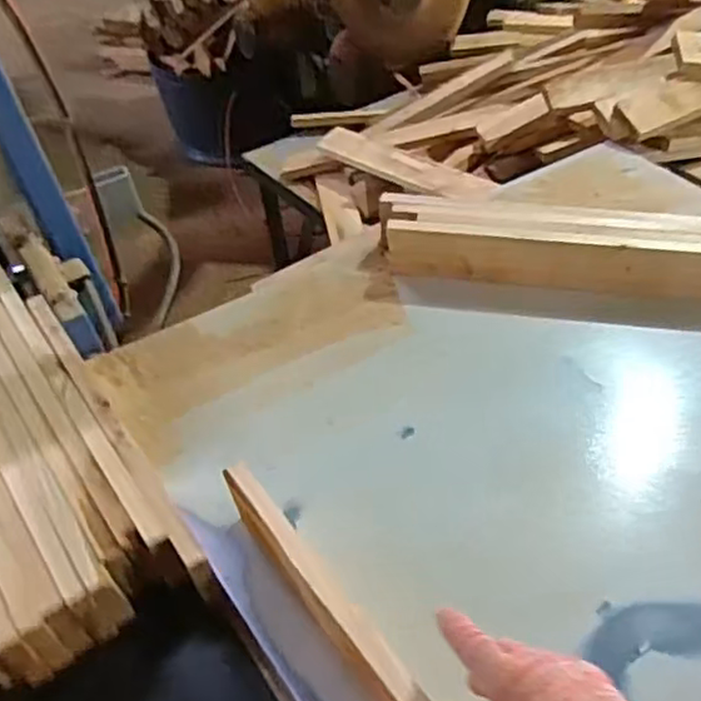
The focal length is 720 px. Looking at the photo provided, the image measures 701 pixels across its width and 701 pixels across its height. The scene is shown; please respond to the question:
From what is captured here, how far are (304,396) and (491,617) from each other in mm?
310

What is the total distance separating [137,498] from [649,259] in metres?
0.62

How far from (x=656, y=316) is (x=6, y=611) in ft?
2.47

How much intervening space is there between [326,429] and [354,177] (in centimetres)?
94.7

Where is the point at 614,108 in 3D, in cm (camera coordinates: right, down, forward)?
(41.7, -37.1, 115.6)

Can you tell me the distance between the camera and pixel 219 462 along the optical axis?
0.74 metres

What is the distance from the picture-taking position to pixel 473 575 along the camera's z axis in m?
0.68

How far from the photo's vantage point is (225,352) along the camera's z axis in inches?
33.93

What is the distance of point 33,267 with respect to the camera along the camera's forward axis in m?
0.95

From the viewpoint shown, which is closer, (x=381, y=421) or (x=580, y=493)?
(x=580, y=493)

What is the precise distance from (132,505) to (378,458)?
0.787ft

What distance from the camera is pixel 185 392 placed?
81.9 centimetres

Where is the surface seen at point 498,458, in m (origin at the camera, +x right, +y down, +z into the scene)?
(0.154, 0.113, 0.720)

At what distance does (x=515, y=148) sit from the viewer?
4.574ft

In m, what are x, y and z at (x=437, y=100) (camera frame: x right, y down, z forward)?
(0.199, -0.525, 1.655)

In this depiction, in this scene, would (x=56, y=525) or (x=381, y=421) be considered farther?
(x=381, y=421)

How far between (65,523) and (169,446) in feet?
0.47

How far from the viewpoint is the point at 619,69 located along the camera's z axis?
1292mm

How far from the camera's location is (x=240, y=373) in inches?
32.80

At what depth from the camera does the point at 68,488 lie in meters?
0.67
